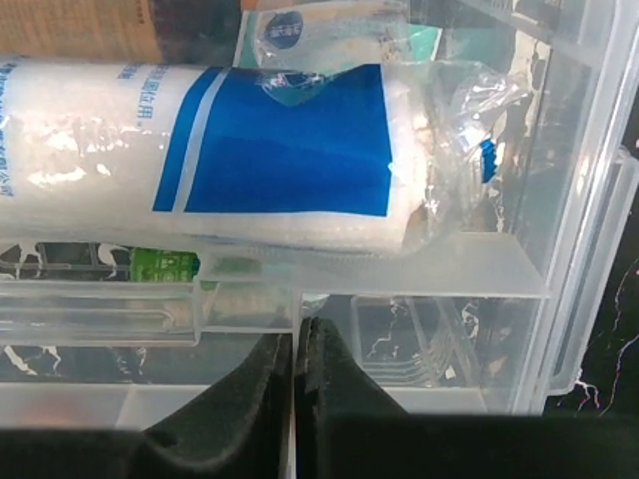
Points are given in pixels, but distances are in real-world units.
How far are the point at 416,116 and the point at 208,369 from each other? 0.112 metres
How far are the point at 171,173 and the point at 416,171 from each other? 0.041 metres
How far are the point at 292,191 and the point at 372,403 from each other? 0.036 metres
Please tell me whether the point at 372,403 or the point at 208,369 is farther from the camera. the point at 208,369
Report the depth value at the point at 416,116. 0.104 metres
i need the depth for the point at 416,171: 0.101 metres
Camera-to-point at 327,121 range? 0.097 metres
